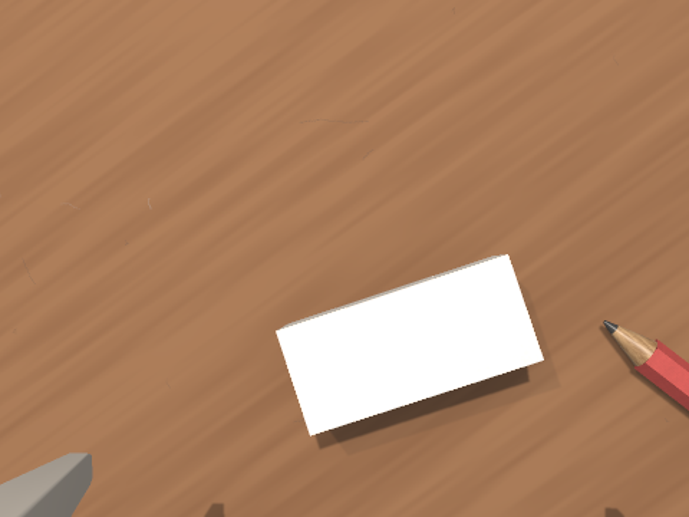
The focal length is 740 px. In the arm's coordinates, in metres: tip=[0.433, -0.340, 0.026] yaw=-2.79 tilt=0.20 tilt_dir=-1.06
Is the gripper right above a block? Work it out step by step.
Block: at (409, 343)
Going straight down, the gripper lands at: (404, 391)
Offset right in the picture ≈ 0.002 m
Offset up in the picture ≈ 0.013 m
Picture right, in the arm's axes = (cos(yaw), sin(yaw)) = (cos(-2.79), sin(-2.79)) = (-0.939, -0.344)
Picture up, in the arm's axes = (-sin(yaw), cos(yaw)) = (0.344, -0.939)
Move = offset right × picture right + offset up × picture up = 0.002 × (-0.939, -0.344) + 0.013 × (0.344, -0.939) = (0.003, -0.013) m
Goal = tip + move = (0.433, -0.340) + (0.003, -0.013) = (0.436, -0.353) m
Distance to move = √(0.003² + (-0.013)²) = 0.013 m
Lined up (within 0.02 m)? 0.013 < 0.02, so yes
